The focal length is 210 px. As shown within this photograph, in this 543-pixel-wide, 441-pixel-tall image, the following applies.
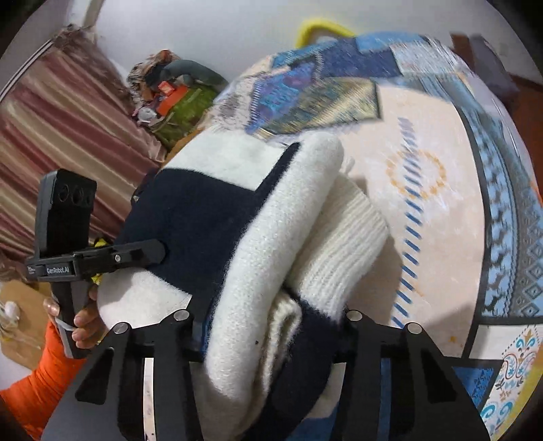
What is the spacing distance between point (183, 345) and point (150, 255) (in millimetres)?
98

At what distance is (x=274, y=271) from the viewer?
0.073 meters

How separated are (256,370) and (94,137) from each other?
205.0cm

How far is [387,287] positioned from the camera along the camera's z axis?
12.6 centimetres

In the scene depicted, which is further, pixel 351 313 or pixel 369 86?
pixel 369 86

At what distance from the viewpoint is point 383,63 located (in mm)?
286

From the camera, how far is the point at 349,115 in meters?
0.205

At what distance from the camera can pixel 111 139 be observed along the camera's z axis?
1359mm

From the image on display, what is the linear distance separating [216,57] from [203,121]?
2.608 feet

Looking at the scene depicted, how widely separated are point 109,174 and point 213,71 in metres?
1.200

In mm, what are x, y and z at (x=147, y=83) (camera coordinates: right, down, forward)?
(-988, -1192, 1262)

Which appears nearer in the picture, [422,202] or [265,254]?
[265,254]

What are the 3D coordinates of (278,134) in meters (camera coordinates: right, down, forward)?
(0.018, -0.122, 0.264)

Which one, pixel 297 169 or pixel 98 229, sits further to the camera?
pixel 98 229

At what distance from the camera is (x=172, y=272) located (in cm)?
13.7

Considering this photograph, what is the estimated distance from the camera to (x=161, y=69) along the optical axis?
1.147m

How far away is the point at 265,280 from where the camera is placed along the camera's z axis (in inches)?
2.78

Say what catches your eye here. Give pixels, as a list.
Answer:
- striped curtain (51, 135)
- cardboard box (24, 305)
